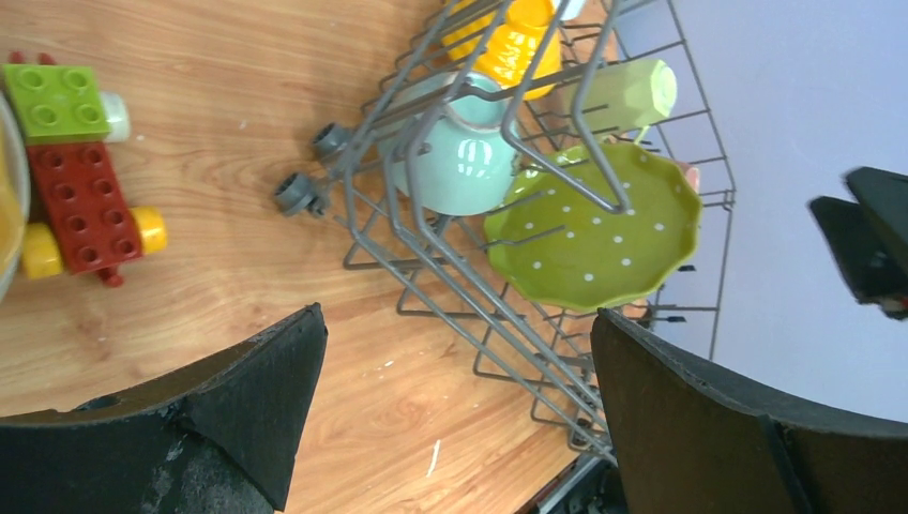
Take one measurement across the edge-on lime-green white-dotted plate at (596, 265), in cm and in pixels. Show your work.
Physical span ≈ 19.4 cm
Edges: (491, 264), (698, 196)
Apparent span = sqrt((698 - 491)^2 + (264 - 196)^2) = 218 px
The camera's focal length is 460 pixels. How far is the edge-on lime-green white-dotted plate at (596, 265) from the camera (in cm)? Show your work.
Depth = focal length * physical span / apparent span = 460 * 19.4 / 218 = 40.9 cm
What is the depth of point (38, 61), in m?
0.23
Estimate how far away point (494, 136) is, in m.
0.33
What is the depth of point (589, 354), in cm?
60.8
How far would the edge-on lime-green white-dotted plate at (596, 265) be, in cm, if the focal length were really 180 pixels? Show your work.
Depth = focal length * physical span / apparent span = 180 * 19.4 / 218 = 16.0 cm
